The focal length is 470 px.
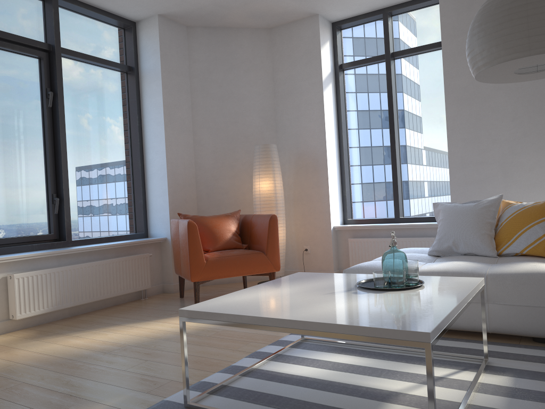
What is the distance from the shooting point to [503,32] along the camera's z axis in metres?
2.10

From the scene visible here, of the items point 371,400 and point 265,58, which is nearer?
point 371,400

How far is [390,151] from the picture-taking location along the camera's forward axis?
207 inches

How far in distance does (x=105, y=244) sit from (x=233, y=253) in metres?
1.24

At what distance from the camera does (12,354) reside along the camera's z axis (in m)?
3.11

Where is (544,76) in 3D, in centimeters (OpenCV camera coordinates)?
(142, -66, 245)

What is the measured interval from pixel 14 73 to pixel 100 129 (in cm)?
96

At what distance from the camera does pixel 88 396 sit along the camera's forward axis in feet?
7.56

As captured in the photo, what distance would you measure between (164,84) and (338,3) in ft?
6.76

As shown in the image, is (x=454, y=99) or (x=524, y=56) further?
(x=454, y=99)

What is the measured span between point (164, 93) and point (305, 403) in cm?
391

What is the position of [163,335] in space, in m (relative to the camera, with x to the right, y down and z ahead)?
(-0.78, 0.93, 3.37)

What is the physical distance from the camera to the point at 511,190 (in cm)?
433

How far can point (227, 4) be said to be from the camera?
194 inches

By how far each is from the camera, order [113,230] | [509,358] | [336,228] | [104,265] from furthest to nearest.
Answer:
[336,228] → [113,230] → [104,265] → [509,358]

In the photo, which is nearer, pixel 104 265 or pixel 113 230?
pixel 104 265

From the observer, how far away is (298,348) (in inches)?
111

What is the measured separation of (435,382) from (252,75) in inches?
168

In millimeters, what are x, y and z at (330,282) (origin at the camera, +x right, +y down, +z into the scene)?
(312, 421, 2547)

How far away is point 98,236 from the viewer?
4842 mm

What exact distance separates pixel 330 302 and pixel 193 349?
1.29 m

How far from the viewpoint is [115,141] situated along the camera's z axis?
5090 millimetres

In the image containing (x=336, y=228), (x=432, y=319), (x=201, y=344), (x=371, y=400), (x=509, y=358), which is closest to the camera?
(x=432, y=319)
